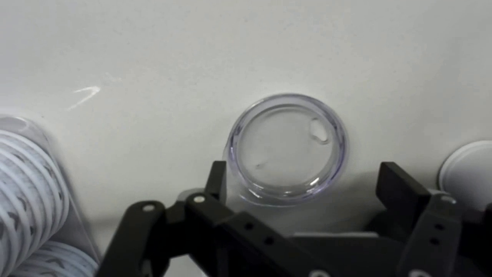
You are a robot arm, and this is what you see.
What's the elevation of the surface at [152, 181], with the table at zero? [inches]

0.0

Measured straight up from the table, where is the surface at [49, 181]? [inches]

0.7

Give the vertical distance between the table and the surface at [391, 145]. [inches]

0.0

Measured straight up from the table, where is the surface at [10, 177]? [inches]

1.5

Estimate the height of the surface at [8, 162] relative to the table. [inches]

1.2

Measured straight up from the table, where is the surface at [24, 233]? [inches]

1.9

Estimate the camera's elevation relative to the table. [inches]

7.0

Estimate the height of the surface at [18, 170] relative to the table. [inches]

1.2

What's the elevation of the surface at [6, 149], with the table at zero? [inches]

1.0

